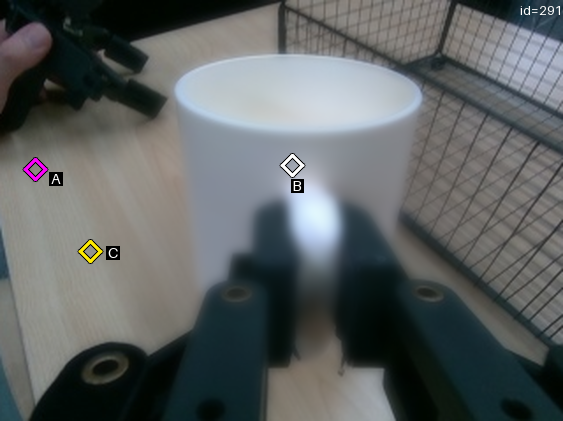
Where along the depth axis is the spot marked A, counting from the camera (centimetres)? Looks like 31.5 centimeters.
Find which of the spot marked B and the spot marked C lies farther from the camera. It's the spot marked C.
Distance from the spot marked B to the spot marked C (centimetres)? Estimated: 21.0 centimeters.
